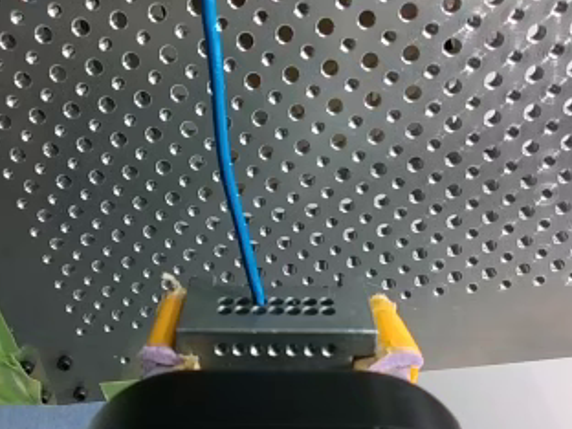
1. how far away is the surface at column 543, row 281 from the surface at column 200, row 90
235 millimeters
2. Which object has the greater depth, the surface at column 162, row 246 or the surface at column 200, row 90?
the surface at column 162, row 246
3. Tell me how far into the scene the surface at column 81, row 173 sits, measured from the camera.
315 millimeters
4. Distance of the surface at column 90, row 275 from camera < 500 millimeters?
yes
5. Depth estimate for the surface at column 560, row 208, please.
322 millimeters
6. From the camera, how far is the surface at column 543, row 281?
343 millimeters
